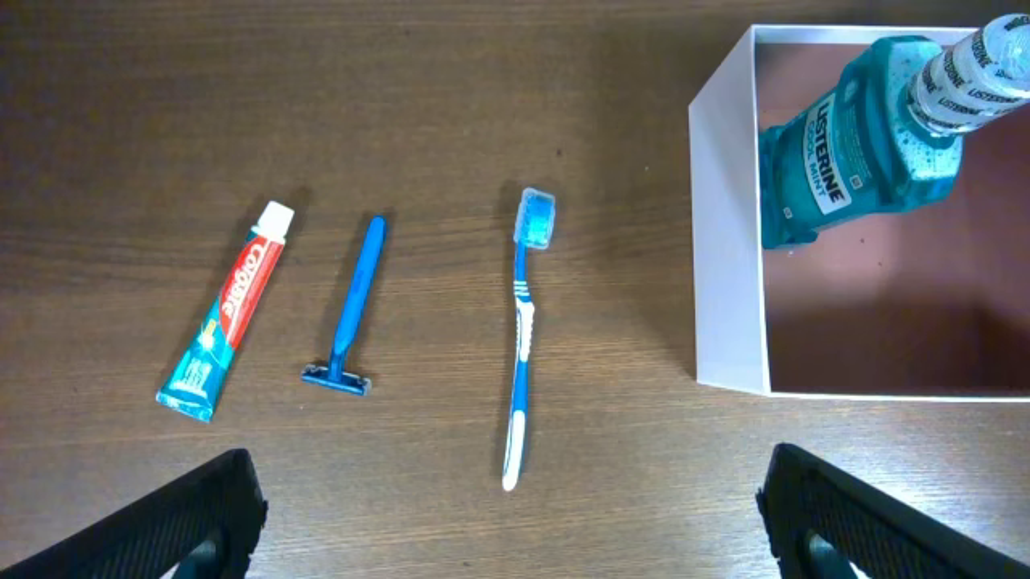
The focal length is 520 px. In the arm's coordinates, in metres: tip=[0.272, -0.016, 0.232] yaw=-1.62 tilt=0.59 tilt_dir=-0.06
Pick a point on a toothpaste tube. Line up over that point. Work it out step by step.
Toothpaste tube: pixel (190, 393)
Where the gripper would land: (512, 395)
Error right in the picture ≈ -0.197 m
Error up in the picture ≈ -0.001 m
Picture right, in the arm's axes = (cos(yaw), sin(yaw)) = (cos(-1.62), sin(-1.62)) = (-0.049, -0.999)
Picture up, in the arm's axes = (-sin(yaw), cos(yaw)) = (0.999, -0.049)
Move = error right × picture right + error up × picture up = -0.197 × (-0.049, -0.999) + (-0.001) × (0.999, -0.049) = (0.009, 0.197) m
Goal = tip + move = (0.272, -0.016) + (0.009, 0.197) = (0.281, 0.181) m
Distance to move = √(0.009² + 0.197²) = 0.197 m
Lined up before moving (within 0.02 m)? 0.197 ≥ 0.02, so no
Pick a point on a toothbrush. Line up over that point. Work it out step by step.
Toothbrush: pixel (535, 222)
Where the gripper would land: (512, 395)
Error right in the picture ≈ 0.014 m
Error up in the picture ≈ 0.108 m
Picture right, in the arm's axes = (cos(yaw), sin(yaw)) = (cos(-1.62), sin(-1.62)) = (-0.049, -0.999)
Picture up, in the arm's axes = (-sin(yaw), cos(yaw)) = (0.999, -0.049)
Move = error right × picture right + error up × picture up = 0.014 × (-0.049, -0.999) + 0.108 × (0.999, -0.049) = (0.107, -0.019) m
Goal = tip + move = (0.272, -0.016) + (0.107, -0.019) = (0.379, -0.035) m
Distance to move = √(0.107² + (-0.019)²) = 0.109 m
Lined up before moving (within 0.02 m)? 0.109 ≥ 0.02, so no
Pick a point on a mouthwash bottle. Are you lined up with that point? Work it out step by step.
Mouthwash bottle: pixel (863, 158)
Where the gripper would land: (512, 395)
Error right in the picture ≈ 0.158 m
Error up in the picture ≈ 0.112 m
Picture right, in the arm's axes = (cos(yaw), sin(yaw)) = (cos(-1.62), sin(-1.62)) = (-0.049, -0.999)
Picture up, in the arm's axes = (-sin(yaw), cos(yaw)) = (0.999, -0.049)
Move = error right × picture right + error up × picture up = 0.158 × (-0.049, -0.999) + 0.112 × (0.999, -0.049) = (0.104, -0.163) m
Goal = tip + move = (0.272, -0.016) + (0.104, -0.163) = (0.376, -0.179) m
Distance to move = √(0.104² + (-0.163)²) = 0.193 m
Lined up (within 0.02 m)? 0.193 ≥ 0.02, so no
